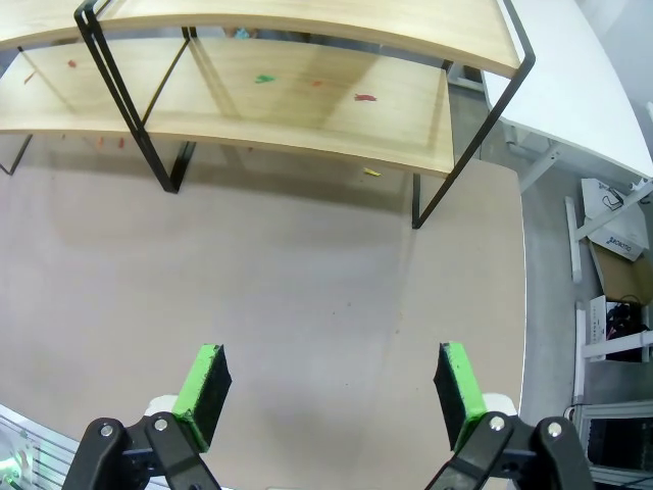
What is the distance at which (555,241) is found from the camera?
1.418 meters

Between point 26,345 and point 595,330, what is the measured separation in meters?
1.852

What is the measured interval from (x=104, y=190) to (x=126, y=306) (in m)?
0.216

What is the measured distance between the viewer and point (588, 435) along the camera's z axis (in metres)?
1.092

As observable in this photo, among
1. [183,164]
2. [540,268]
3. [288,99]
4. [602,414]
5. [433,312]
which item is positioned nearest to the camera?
[288,99]

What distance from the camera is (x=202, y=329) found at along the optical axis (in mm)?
502

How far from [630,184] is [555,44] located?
0.671 m

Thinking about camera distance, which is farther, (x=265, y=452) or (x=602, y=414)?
(x=602, y=414)

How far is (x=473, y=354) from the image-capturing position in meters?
0.518

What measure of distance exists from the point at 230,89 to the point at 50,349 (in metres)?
0.490

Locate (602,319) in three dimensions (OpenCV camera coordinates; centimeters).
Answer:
(117.9, 27.9, 124.1)

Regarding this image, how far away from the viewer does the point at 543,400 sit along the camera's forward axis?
1190 millimetres

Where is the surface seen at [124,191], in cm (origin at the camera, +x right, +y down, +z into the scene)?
(-34.3, -10.6, 56.1)

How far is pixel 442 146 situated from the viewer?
439 millimetres

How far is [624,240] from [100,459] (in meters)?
2.077

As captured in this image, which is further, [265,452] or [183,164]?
[183,164]

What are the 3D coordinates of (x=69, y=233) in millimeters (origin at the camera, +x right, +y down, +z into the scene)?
(-441, -35, 529)

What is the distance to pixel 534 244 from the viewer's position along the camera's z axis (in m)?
1.403

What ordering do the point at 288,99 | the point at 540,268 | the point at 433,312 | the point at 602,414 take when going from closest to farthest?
the point at 288,99 < the point at 433,312 < the point at 602,414 < the point at 540,268

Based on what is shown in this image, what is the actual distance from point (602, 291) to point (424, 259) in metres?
1.399

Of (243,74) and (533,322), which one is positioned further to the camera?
(533,322)

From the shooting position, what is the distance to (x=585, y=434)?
42.94 inches

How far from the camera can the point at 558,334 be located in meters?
1.282
